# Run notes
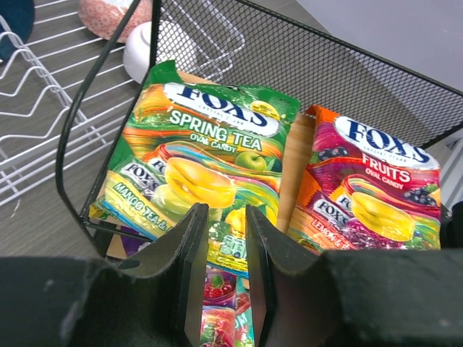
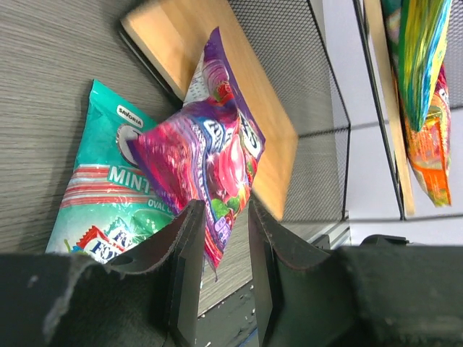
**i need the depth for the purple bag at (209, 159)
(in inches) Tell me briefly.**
Somewhere near 7.8 inches.

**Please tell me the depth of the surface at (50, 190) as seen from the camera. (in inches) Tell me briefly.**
Looks like 6.6 inches.

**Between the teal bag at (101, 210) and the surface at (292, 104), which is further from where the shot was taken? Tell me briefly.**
Farther: the surface at (292, 104)

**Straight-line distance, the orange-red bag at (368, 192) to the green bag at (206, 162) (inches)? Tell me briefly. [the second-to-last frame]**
Straight line: 4.9 inches.

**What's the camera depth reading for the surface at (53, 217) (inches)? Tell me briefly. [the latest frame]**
Depth: 6.6 inches.

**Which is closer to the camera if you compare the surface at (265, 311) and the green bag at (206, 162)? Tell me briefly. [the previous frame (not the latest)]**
The closer one is the surface at (265, 311).

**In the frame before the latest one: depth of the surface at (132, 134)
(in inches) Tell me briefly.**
Close to 7.5 inches.

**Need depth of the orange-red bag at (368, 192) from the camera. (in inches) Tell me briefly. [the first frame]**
Somewhere near 8.5 inches.

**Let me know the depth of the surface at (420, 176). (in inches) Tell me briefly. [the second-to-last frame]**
Somewhere near 9.0 inches.

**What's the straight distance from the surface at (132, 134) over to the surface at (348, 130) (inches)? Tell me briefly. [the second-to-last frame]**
approx 6.9 inches

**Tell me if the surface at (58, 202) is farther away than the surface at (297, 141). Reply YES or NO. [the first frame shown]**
YES

